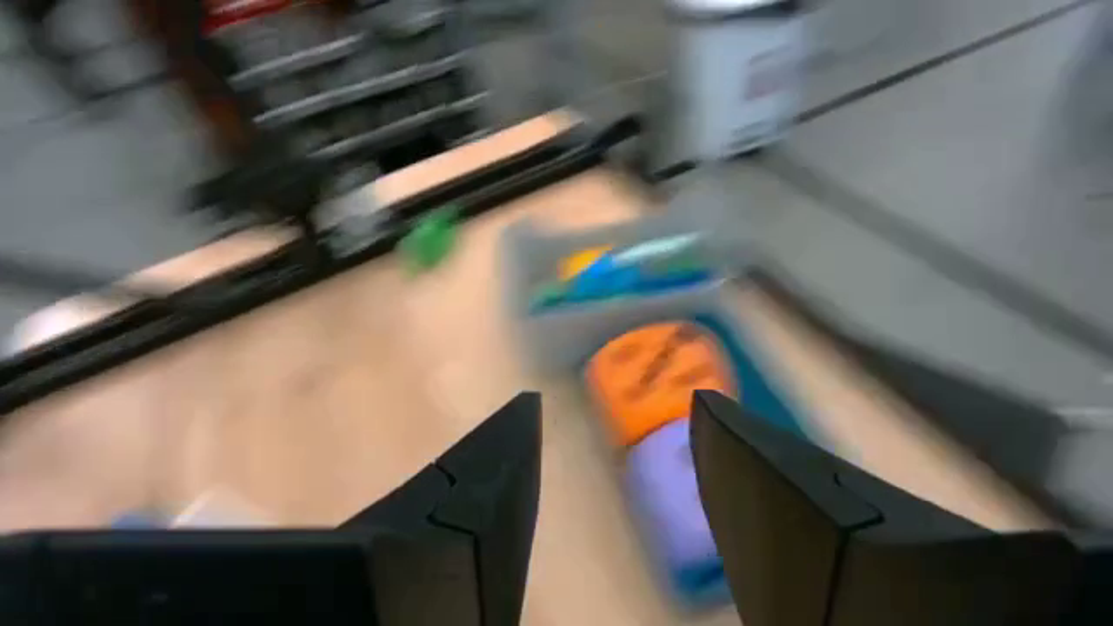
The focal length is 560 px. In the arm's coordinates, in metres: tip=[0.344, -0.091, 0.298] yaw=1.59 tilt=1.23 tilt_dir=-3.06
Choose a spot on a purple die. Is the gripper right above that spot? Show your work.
Purple die: at (670, 479)
Where the gripper would land: below the image
Error right in the image: about 0.015 m
Error up in the image: about 0.114 m
Image right, in the arm's axes = (cos(yaw), sin(yaw)) = (cos(1.59), sin(1.59)) = (-0.019, 1.000)
Image up, in the arm's axes = (-sin(yaw), cos(yaw)) = (-1.000, -0.019)
Move = error right * image right + error up * image up = 0.015 * (-0.019, 1.000) + 0.114 * (-1.000, -0.019) = (-0.114, 0.013) m
Target = tip + move = (0.344, -0.091) + (-0.114, 0.013) = (0.230, -0.078) m
Distance to move = sqrt((-0.114)^2 + 0.013^2) = 0.115 m
Lined up (within 0.02 m)? 0.115 >= 0.02, so no
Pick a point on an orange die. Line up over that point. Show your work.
Orange die: at (653, 376)
Where the gripper would land: below the image
Error right in the image: about 0.015 m
Error up in the image: about 0.189 m
Image right, in the arm's axes = (cos(yaw), sin(yaw)) = (cos(1.59), sin(1.59)) = (-0.019, 1.000)
Image up, in the arm's axes = (-sin(yaw), cos(yaw)) = (-1.000, -0.019)
Move = error right * image right + error up * image up = 0.015 * (-0.019, 1.000) + 0.189 * (-1.000, -0.019) = (-0.189, 0.011) m
Target = tip + move = (0.344, -0.091) + (-0.189, 0.011) = (0.155, -0.080) m
Distance to move = sqrt((-0.189)^2 + 0.011^2) = 0.189 m
Lined up already (within 0.02 m)? 0.189 >= 0.02, so no
